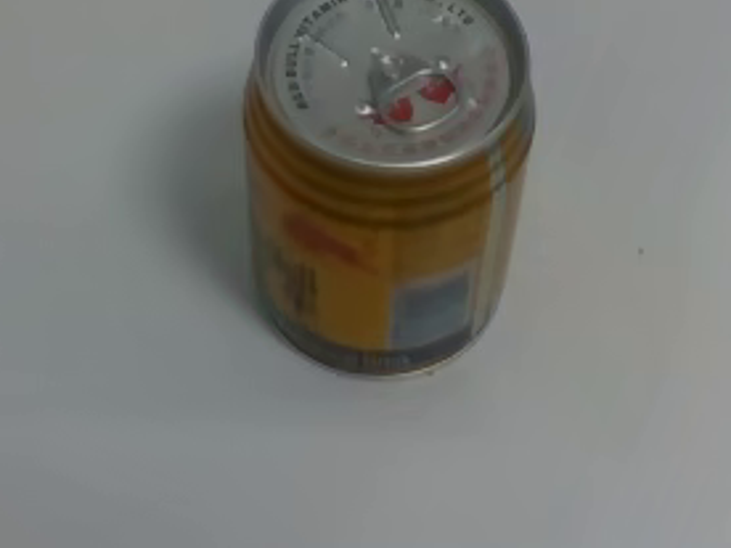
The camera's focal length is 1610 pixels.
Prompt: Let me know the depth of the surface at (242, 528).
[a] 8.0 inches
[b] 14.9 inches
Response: b

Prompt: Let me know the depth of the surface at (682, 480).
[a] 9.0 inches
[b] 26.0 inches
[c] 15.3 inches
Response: c

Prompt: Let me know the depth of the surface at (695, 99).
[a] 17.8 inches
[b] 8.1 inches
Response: a

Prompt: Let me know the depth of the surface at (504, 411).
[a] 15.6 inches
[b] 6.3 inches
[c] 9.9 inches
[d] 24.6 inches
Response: a

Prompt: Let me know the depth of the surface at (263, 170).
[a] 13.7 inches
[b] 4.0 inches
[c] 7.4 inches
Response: a

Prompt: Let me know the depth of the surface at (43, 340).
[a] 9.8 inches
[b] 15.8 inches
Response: b

